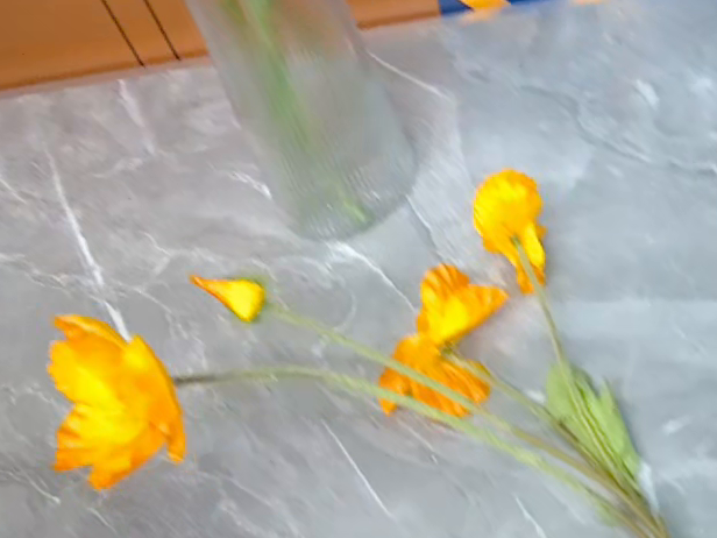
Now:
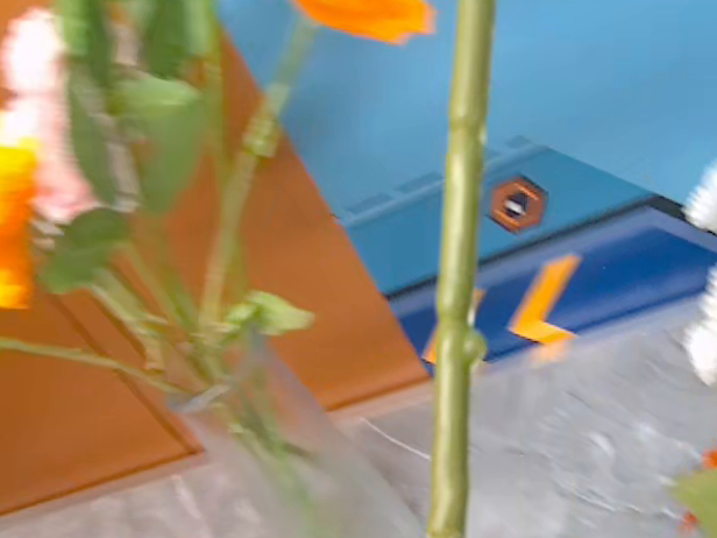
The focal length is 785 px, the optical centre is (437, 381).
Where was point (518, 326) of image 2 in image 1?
out of view
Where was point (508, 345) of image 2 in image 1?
out of view
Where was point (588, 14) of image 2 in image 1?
out of view
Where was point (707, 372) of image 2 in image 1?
out of view
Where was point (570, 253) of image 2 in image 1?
out of view
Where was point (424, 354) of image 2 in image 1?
out of view
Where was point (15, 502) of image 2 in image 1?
out of view
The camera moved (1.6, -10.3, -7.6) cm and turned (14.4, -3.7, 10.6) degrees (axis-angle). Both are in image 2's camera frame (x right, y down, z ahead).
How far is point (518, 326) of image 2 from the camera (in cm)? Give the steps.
Match in image 1: out of view, so can't triangulate
Depth ~ 67.2 cm
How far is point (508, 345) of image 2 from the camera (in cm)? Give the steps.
Match in image 1: out of view, so can't triangulate
Depth ~ 68.5 cm
